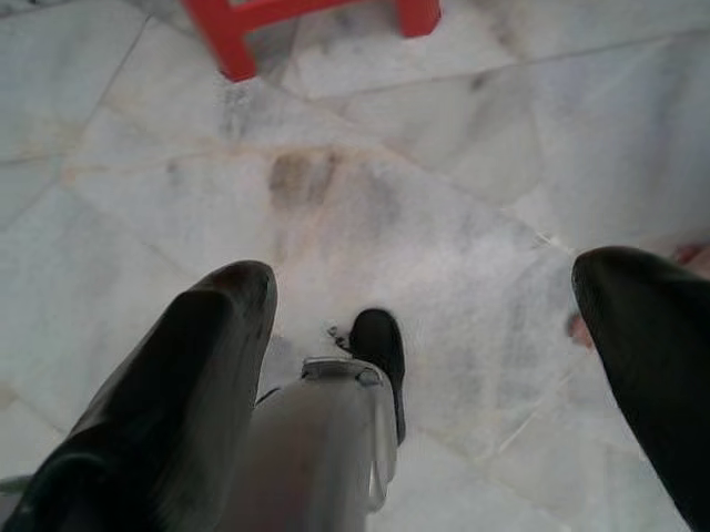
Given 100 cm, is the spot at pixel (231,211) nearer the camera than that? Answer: Yep.
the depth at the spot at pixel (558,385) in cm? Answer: Approximately 62.0 cm.
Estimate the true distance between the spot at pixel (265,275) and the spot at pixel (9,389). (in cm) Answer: Approximately 85.9 cm.
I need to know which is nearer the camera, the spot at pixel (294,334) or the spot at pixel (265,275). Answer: The spot at pixel (265,275).
